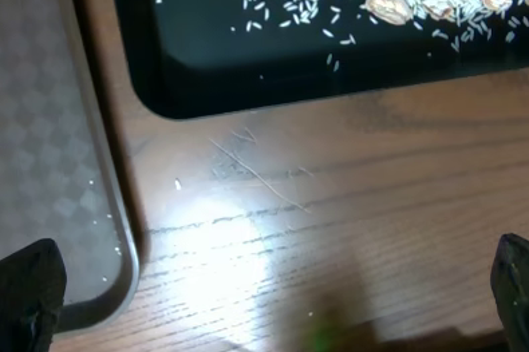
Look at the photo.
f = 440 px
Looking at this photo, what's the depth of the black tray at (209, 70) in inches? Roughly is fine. Approx. 10 inches
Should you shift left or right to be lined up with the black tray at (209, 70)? Left
